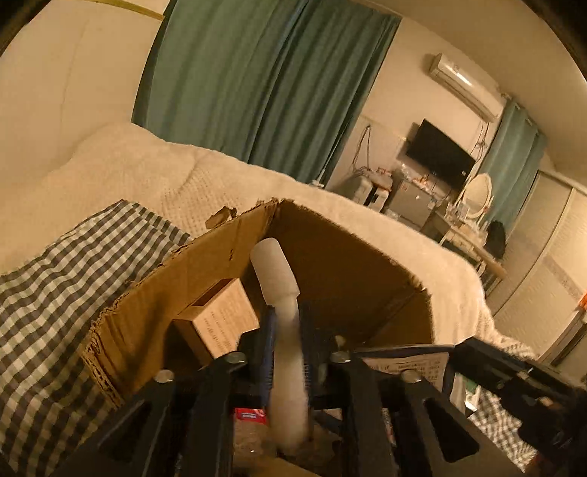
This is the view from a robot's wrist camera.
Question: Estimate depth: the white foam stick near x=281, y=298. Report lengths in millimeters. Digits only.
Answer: 113

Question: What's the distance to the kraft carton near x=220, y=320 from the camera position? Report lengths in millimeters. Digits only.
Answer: 187

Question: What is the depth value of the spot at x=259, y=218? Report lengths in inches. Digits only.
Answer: 9.9

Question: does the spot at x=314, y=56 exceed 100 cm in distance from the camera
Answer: yes

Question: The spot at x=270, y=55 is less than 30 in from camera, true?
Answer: no

